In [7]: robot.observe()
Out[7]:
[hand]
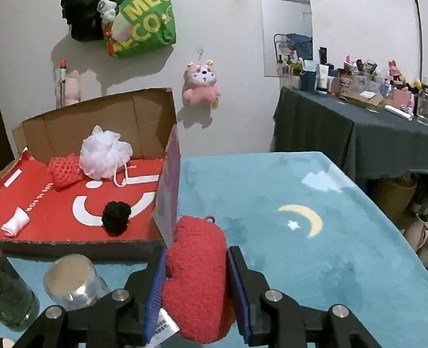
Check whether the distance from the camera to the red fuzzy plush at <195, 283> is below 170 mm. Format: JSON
{"value": true}
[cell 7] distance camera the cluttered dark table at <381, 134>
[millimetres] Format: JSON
{"value_mm": 592}
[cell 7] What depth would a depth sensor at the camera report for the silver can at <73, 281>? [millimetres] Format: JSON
{"value_mm": 112}
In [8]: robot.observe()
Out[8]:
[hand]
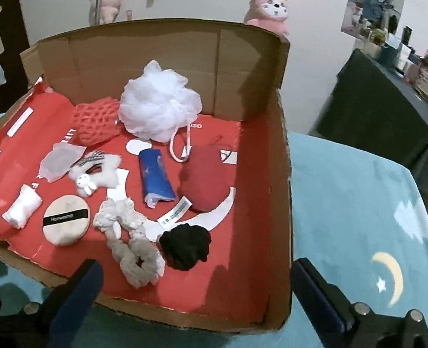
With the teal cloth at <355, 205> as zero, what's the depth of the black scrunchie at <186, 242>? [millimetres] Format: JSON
{"value_mm": -85}
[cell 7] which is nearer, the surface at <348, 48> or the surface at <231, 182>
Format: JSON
{"value": "surface at <231, 182>"}
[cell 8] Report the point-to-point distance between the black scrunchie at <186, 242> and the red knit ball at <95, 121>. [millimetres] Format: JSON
{"value_mm": 177}
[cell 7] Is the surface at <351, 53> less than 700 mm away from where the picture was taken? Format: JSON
{"value": false}
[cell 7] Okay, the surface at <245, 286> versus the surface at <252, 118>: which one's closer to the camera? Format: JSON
{"value": "surface at <245, 286>"}
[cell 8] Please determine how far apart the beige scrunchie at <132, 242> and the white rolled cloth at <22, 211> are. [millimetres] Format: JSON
{"value_mm": 137}
